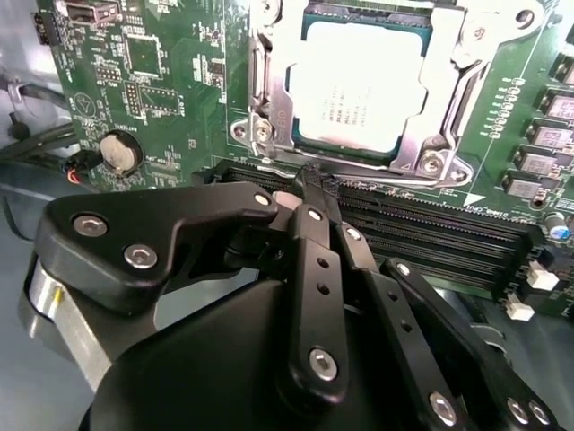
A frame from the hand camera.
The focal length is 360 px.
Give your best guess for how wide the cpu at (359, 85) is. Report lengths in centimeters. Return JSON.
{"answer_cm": 4.8}
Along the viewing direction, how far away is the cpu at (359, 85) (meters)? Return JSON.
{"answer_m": 0.126}
